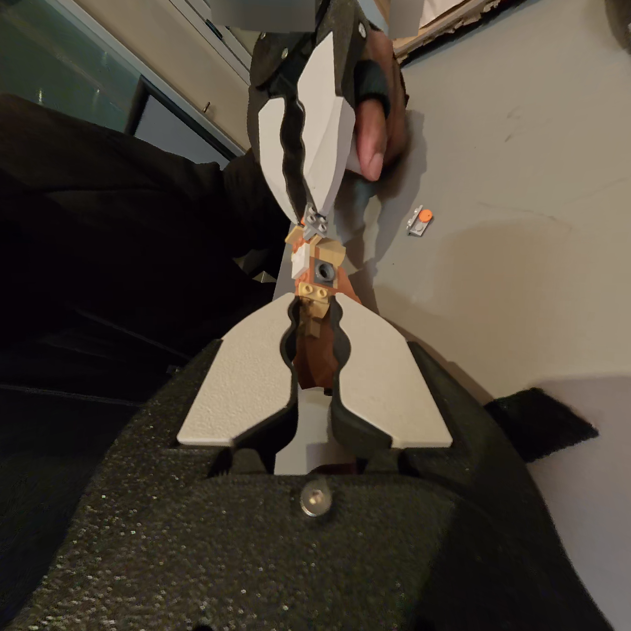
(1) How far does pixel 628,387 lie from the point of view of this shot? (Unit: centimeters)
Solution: about 9.0 centimeters
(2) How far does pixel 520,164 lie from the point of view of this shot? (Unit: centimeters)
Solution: about 15.0 centimeters
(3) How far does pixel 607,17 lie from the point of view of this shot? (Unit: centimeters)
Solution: about 14.7 centimeters
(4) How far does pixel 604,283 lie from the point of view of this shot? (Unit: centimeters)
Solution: about 10.4 centimeters
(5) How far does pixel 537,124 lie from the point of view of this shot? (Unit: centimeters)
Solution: about 15.1 centimeters
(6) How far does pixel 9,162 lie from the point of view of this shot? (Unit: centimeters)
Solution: about 23.1 centimeters
